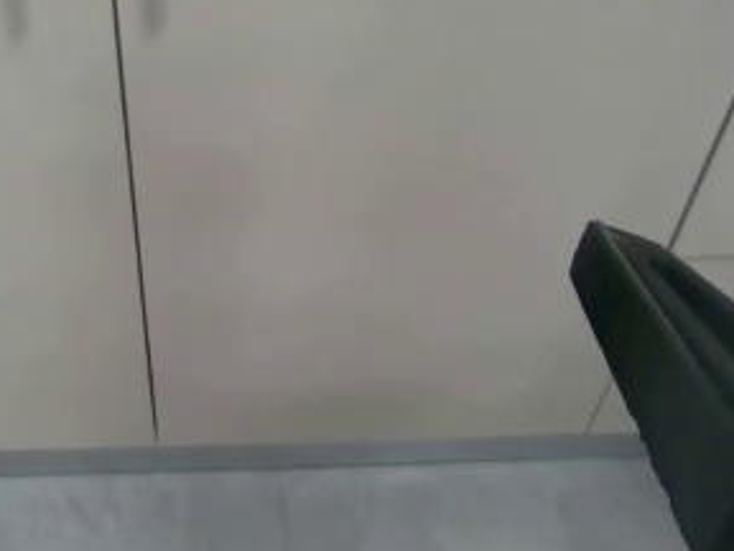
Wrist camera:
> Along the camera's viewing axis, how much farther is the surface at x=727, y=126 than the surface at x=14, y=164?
9.7 cm.
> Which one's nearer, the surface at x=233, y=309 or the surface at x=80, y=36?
The surface at x=80, y=36.
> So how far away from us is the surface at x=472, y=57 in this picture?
55.4 cm.
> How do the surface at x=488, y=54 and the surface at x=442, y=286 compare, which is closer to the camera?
The surface at x=488, y=54.
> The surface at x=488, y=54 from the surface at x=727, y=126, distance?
18.9 cm.
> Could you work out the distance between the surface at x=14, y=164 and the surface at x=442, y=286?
34.1 cm.
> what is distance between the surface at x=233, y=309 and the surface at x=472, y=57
26.1 cm.
